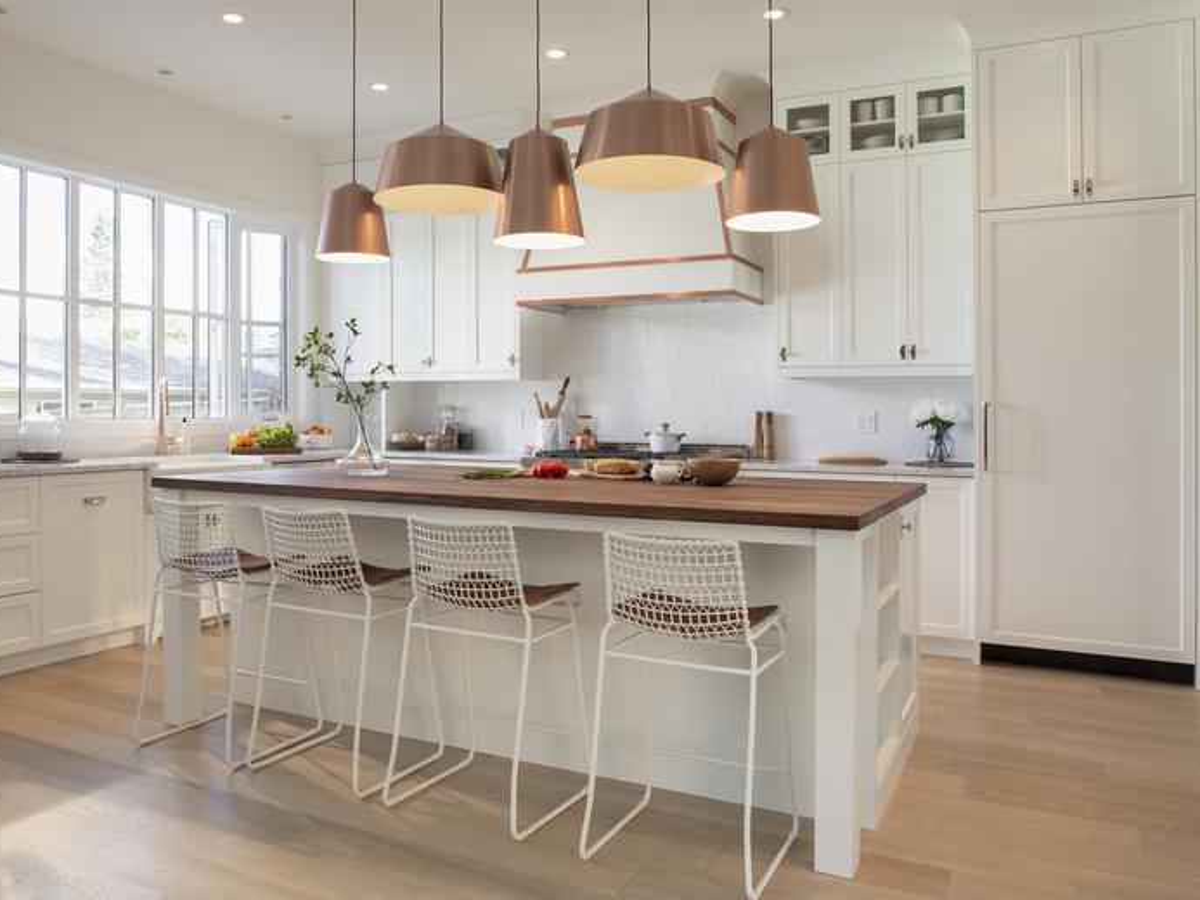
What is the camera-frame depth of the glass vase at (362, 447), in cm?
399.8
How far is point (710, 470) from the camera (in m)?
3.289
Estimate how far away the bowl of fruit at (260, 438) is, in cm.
585.5
